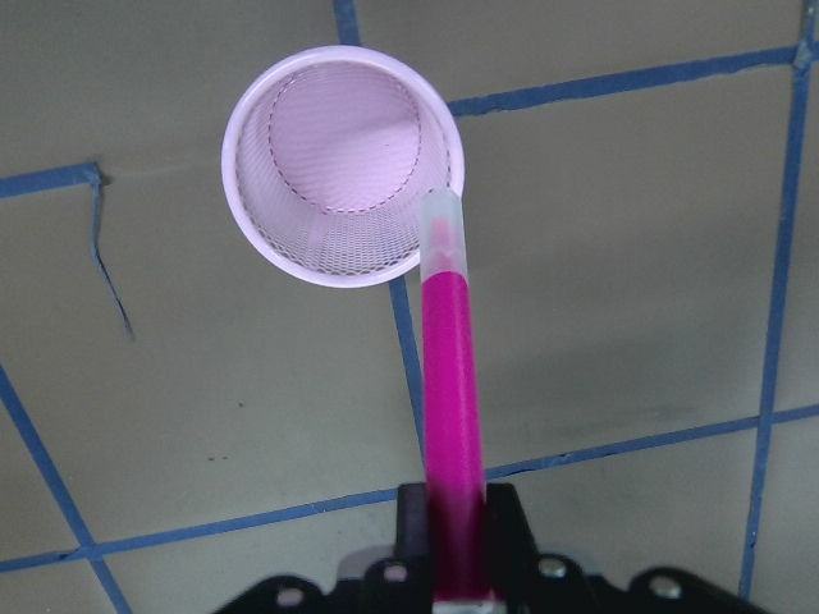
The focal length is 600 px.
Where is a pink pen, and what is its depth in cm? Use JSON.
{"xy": [456, 491], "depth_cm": 14.6}
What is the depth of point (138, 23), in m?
0.281
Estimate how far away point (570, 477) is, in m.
0.423
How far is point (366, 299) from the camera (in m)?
0.351
